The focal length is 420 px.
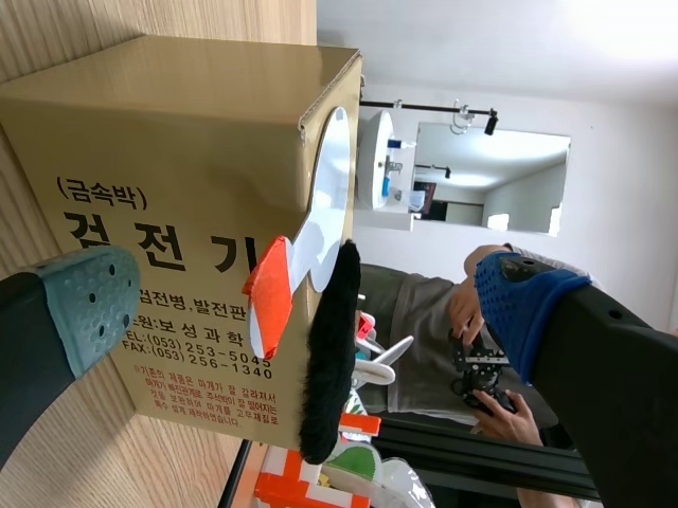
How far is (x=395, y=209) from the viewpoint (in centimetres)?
248.7

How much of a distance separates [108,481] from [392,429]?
2.205 feet

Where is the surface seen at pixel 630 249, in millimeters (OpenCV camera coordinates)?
(1633, -14, 2336)

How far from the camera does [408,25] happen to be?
1802 millimetres

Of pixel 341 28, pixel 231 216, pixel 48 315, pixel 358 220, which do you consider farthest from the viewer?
pixel 358 220

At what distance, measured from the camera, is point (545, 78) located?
2121mm

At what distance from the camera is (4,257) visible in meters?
0.139

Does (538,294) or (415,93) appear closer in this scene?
(538,294)

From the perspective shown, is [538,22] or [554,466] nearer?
[554,466]

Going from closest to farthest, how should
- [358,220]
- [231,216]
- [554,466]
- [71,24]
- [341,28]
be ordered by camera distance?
1. [231,216]
2. [71,24]
3. [554,466]
4. [341,28]
5. [358,220]

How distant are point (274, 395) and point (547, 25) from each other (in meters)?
1.970

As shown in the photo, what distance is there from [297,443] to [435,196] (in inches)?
99.63

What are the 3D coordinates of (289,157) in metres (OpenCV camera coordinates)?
(-0.015, -0.026, 0.115)

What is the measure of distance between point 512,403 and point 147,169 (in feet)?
3.046

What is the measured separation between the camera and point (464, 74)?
2.212 m

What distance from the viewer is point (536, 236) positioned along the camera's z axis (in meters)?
2.427

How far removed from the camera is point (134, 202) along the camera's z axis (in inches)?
5.37

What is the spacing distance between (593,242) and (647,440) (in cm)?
269.6

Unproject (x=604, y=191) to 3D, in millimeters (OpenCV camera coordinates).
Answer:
(1485, -348, 2345)

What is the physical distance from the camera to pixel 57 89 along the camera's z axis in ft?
0.419

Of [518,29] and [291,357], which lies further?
[518,29]

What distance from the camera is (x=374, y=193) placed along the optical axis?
7.539 ft

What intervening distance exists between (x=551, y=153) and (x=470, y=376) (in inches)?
80.57
